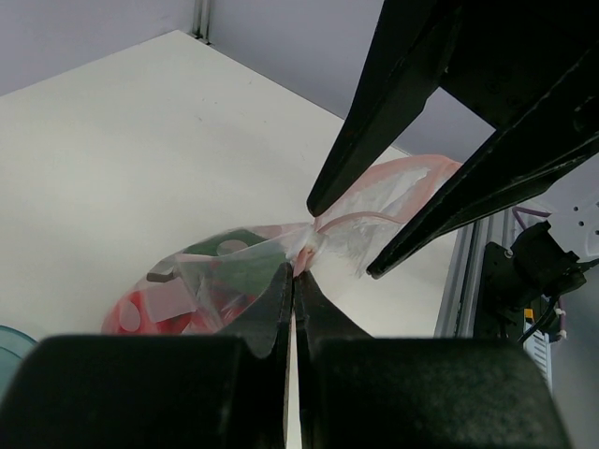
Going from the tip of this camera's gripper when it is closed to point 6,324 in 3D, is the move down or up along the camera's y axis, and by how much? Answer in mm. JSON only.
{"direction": "down", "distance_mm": 75}

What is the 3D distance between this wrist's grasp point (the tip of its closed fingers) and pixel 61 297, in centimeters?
34.5

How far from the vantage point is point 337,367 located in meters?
0.03

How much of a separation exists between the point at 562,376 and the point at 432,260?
0.23 metres

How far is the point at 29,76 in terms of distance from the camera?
54.7cm

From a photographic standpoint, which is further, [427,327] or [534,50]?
[427,327]

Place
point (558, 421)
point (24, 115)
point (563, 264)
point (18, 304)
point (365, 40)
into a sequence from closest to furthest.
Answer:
1. point (558, 421)
2. point (18, 304)
3. point (563, 264)
4. point (24, 115)
5. point (365, 40)

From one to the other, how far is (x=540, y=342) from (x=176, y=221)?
21.58 inches

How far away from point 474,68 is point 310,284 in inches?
3.81

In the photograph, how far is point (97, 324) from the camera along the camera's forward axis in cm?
37.6

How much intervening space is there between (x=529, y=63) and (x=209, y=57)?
2.483ft

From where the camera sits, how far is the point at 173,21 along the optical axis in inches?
30.07

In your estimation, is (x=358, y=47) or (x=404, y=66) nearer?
(x=404, y=66)

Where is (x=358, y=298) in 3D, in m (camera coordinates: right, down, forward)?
(0.078, 0.095, 0.489)

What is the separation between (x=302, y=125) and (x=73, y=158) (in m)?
0.39

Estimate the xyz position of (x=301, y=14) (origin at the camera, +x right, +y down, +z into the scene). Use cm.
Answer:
(0.2, -43.6, 73.9)

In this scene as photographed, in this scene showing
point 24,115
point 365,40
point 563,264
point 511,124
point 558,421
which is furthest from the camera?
point 365,40

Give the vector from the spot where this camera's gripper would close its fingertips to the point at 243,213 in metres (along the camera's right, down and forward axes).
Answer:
(-0.080, -0.039, 0.373)

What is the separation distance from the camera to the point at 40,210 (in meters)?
0.43

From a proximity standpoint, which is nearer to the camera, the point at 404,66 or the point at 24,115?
the point at 404,66

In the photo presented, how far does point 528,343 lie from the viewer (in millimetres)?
521

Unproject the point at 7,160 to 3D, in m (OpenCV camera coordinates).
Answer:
(-0.377, -0.087, 0.463)

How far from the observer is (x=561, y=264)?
454mm

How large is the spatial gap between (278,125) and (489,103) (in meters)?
0.57

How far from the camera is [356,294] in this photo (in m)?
0.49

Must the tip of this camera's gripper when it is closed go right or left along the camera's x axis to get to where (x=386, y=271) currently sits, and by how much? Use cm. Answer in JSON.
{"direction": "right", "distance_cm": 3.2}

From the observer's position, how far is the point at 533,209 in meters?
0.75
